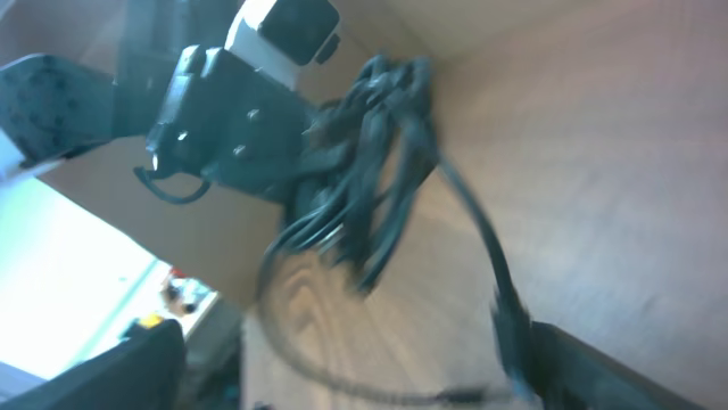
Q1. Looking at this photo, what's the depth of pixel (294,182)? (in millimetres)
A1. Somewhere near 189 millimetres.

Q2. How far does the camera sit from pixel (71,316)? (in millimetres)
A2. 2151 millimetres.

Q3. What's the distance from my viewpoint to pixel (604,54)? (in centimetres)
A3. Around 42.1 centimetres.

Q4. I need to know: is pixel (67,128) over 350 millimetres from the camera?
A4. no

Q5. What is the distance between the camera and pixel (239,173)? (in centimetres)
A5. Its depth is about 19.3 centimetres.

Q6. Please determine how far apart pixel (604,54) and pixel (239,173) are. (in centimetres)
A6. approx 44.2 centimetres

